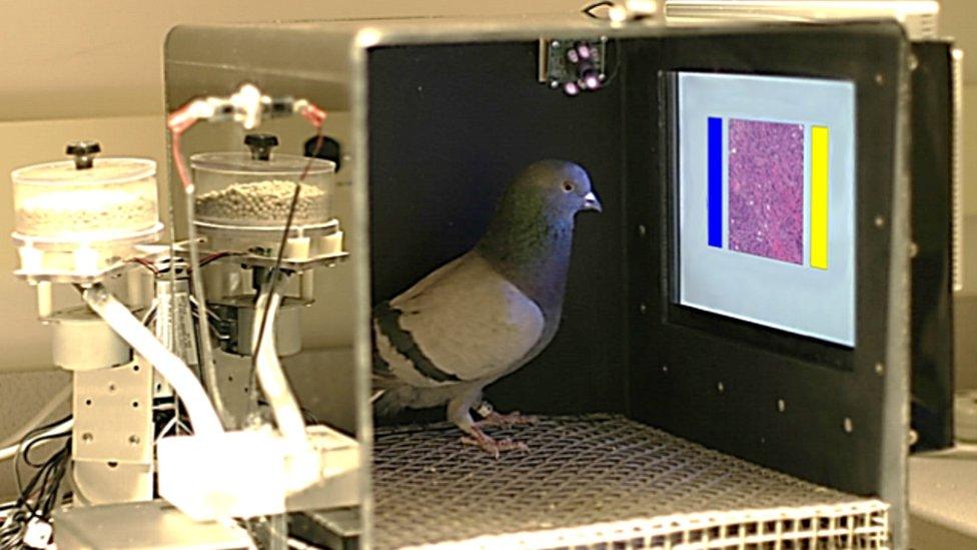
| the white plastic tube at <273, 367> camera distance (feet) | 6 |
